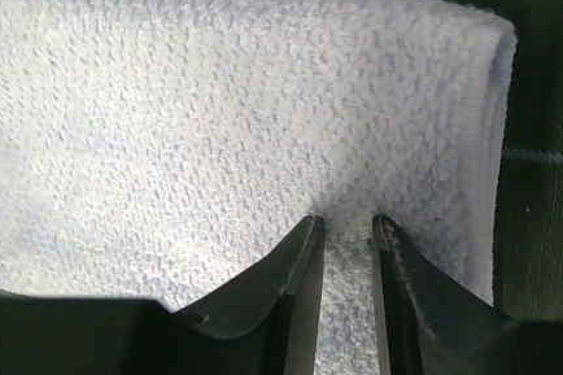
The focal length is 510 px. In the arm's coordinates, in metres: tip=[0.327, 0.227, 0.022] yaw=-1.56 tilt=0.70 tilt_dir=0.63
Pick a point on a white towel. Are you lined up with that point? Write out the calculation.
White towel: pixel (151, 125)
Where the gripper would land if lowered straight down: (346, 230)
Offset right in the image ≈ -0.066 m
Offset up in the image ≈ 0.027 m
Image right, in the arm's axes = (cos(yaw), sin(yaw)) = (cos(-1.56), sin(-1.56)) = (0.011, -1.000)
Image up, in the arm's axes = (-sin(yaw), cos(yaw)) = (1.000, 0.011)
Move = offset right * image right + offset up * image up = -0.066 * (0.011, -1.000) + 0.027 * (1.000, 0.011) = (0.026, 0.066) m
New position = tip + move = (0.327, 0.227) + (0.026, 0.066) = (0.353, 0.293) m
Length of the move = sqrt(0.026^2 + 0.066^2) = 0.071 m
Lined up (within 0.02 m)? 0.071 >= 0.02, so no
